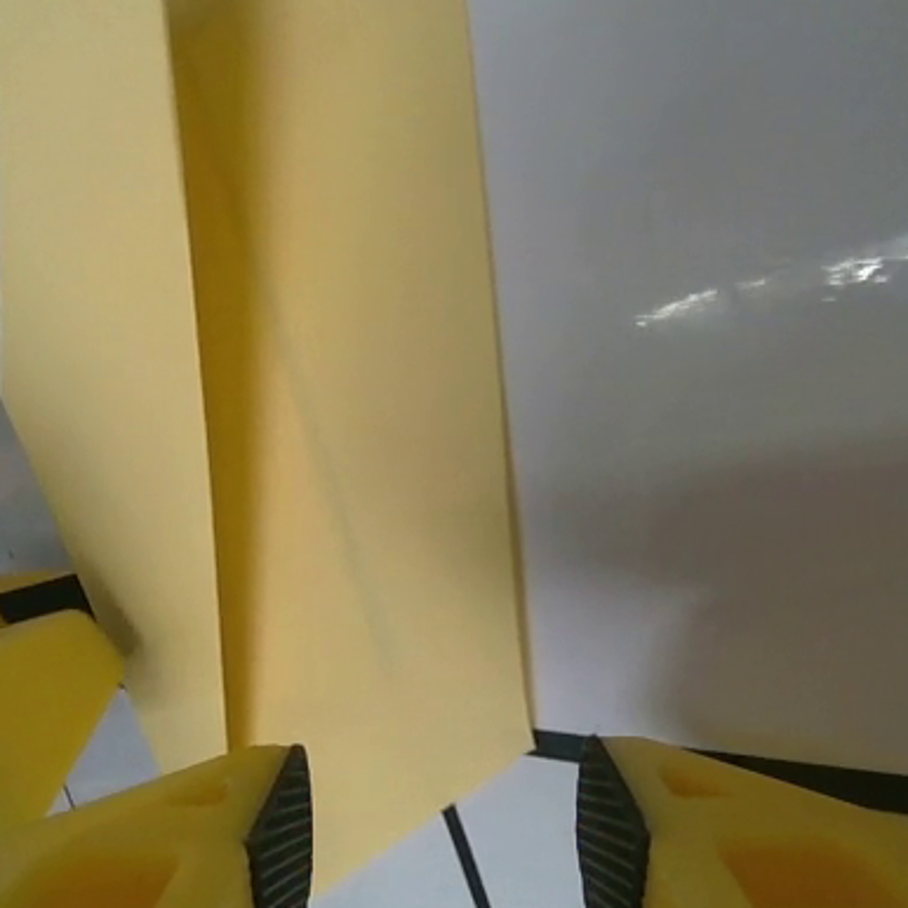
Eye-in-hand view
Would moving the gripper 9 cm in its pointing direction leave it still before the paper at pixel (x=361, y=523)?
No.
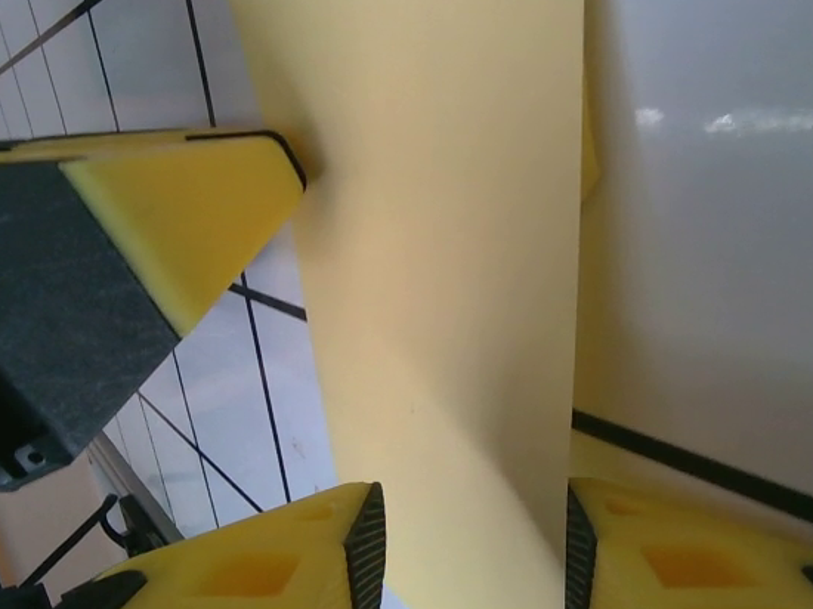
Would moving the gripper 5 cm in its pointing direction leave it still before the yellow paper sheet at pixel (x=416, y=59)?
No.
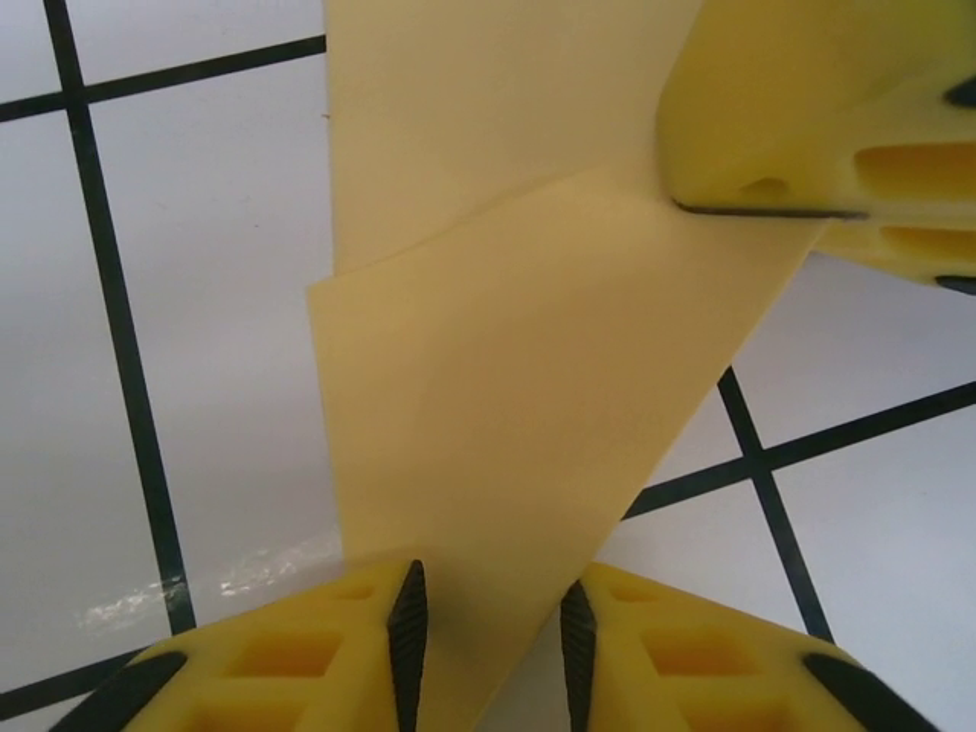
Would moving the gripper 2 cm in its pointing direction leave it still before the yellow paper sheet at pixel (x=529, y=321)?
Yes.
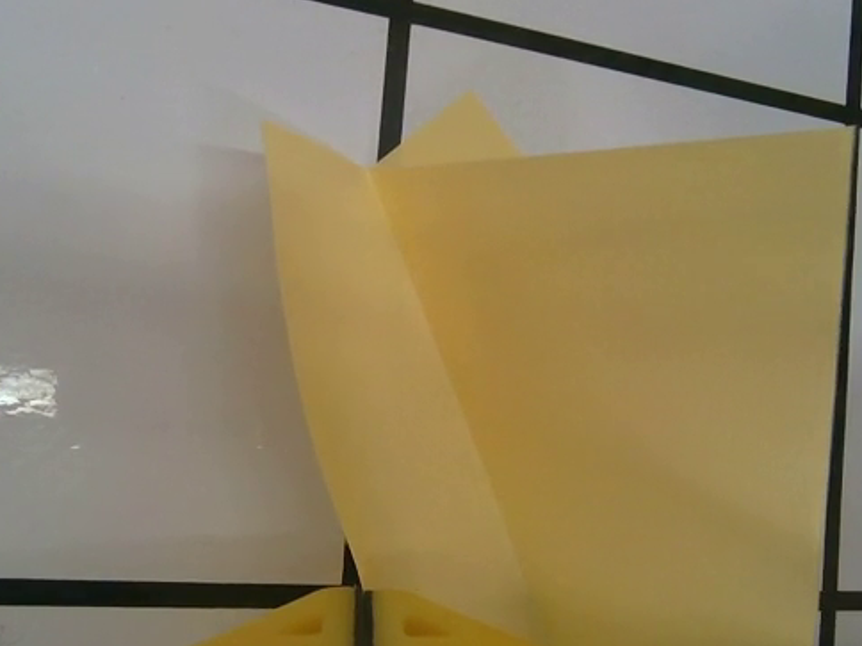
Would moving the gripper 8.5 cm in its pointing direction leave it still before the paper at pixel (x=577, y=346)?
No.
